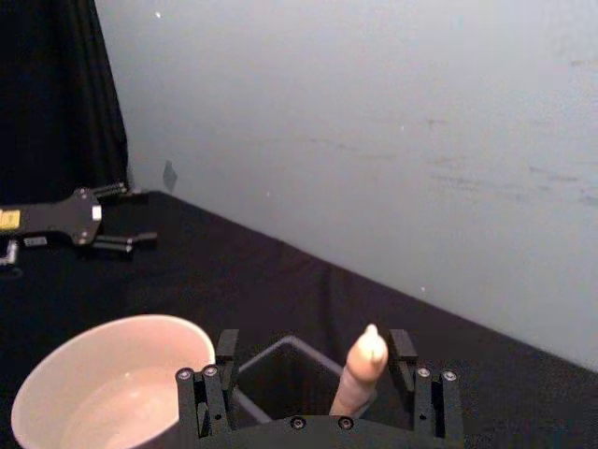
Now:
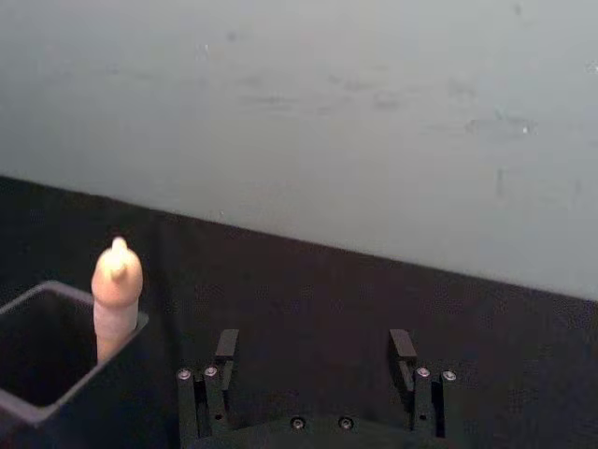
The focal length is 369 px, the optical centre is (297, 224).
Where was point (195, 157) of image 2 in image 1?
[370, 220]
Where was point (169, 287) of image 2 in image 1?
[335, 339]
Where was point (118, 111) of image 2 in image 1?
[308, 171]
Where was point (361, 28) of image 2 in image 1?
[575, 124]
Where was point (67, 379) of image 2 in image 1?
[280, 415]
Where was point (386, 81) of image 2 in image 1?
out of view
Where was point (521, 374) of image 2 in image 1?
out of view
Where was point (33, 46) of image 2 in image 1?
[253, 115]
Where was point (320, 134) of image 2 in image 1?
[506, 219]
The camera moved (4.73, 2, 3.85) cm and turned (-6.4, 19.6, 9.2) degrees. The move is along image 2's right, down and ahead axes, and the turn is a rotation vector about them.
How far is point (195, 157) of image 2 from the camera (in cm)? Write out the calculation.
Same point in image 1: (370, 220)
Lens distortion: small
Corrected for the turn = (370, 220) rotated by (6.4, -19.6, -9.2) degrees = (238, 177)
Shift in x = 238 - 195 = 43 px
Pixels from centre = 238 - 297 = -59 px
Depth = (focal length × move right - pixels from centre × move ahead) / shift = (369 × 4.73 - (-59) × 3.85) / 43 = (1745.37 - (-227.15)) / 43 = 1972.52 / 43 = 45.9 cm
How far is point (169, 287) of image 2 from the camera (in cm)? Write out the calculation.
Same point in image 1: (335, 339)
Lens distortion: small
Corrected for the turn = (335, 339) rotated by (6.4, -19.6, -9.2) degrees = (223, 299)
Shift in x = 223 - 169 = 54 px
Pixels from centre = 223 - 297 = -74 px
Depth = (focal length × move right - pixels from centre × move ahead) / shift = (369 × 4.73 - (-74) × 3.85) / 54 = (1745.37 - (-284.9)) / 54 = 2030.27 / 54 = 37.6 cm
